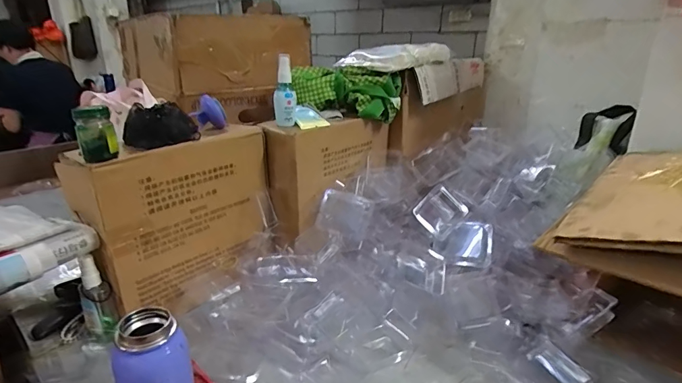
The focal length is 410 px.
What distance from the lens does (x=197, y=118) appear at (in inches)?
27.64

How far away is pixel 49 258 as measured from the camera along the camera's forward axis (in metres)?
0.524

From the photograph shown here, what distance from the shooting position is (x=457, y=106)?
0.964m

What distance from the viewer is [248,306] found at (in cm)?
63.3

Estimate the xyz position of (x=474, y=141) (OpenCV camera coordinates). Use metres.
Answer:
(0.266, -0.100, 0.813)

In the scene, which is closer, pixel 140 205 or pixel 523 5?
pixel 140 205

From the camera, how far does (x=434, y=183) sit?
0.786 m

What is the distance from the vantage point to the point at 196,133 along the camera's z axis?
64.7 cm

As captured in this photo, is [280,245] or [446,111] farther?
[446,111]

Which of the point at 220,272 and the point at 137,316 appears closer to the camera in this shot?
the point at 137,316

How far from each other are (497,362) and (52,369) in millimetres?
620

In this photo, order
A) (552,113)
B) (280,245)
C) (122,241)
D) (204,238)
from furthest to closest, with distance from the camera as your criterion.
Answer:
(552,113), (280,245), (204,238), (122,241)

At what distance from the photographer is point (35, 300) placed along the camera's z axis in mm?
710

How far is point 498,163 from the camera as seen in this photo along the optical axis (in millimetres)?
798

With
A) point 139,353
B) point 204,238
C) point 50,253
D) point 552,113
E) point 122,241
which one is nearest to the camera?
point 139,353

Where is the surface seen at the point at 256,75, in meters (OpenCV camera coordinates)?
(-0.191, -0.261, 0.915)

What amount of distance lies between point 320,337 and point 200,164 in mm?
325

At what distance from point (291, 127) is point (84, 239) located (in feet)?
1.238

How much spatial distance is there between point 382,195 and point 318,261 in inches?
7.32

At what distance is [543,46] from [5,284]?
3.636ft

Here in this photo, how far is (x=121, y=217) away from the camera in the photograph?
56.9cm

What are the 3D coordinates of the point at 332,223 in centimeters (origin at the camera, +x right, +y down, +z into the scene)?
(-1.6, 5.8, 73.7)

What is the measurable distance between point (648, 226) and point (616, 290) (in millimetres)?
321
